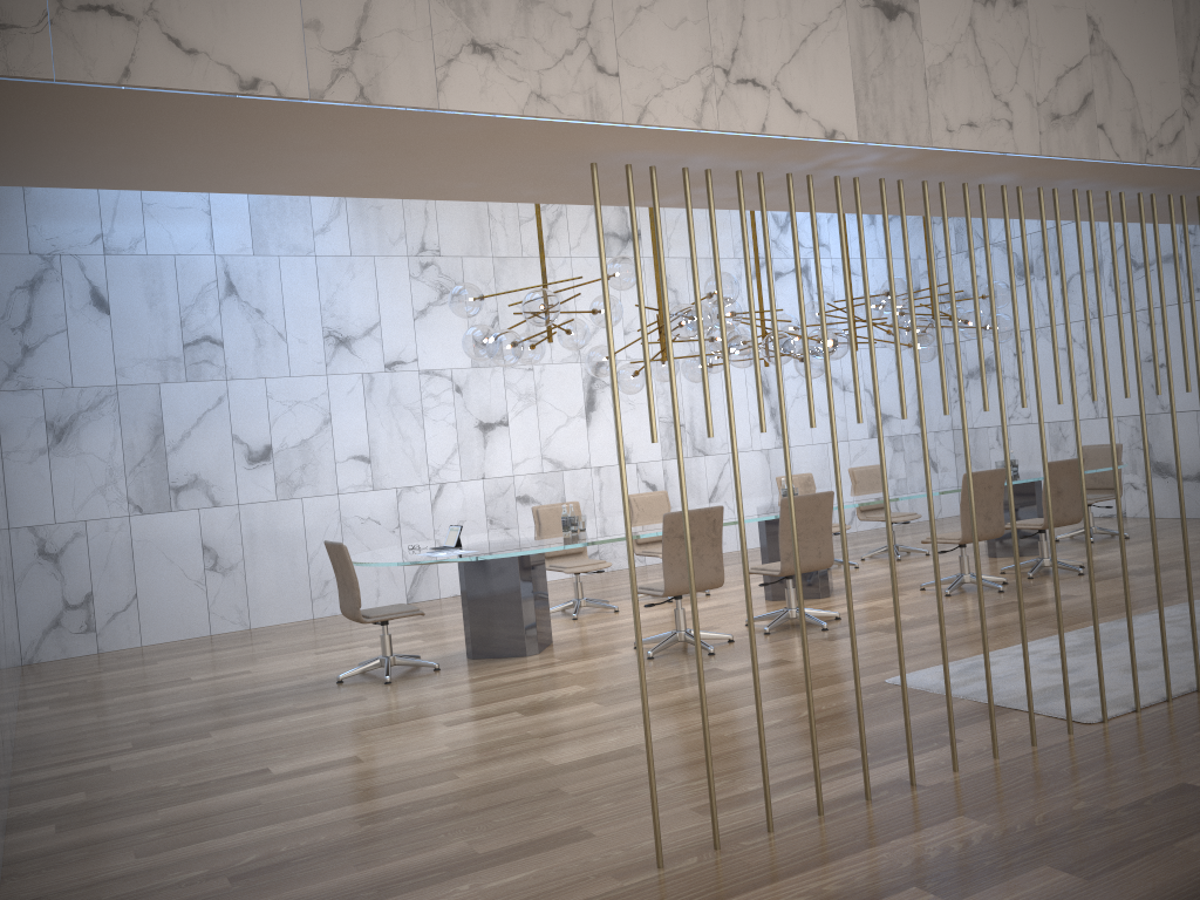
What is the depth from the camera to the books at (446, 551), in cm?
729.5
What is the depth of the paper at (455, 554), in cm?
719.8
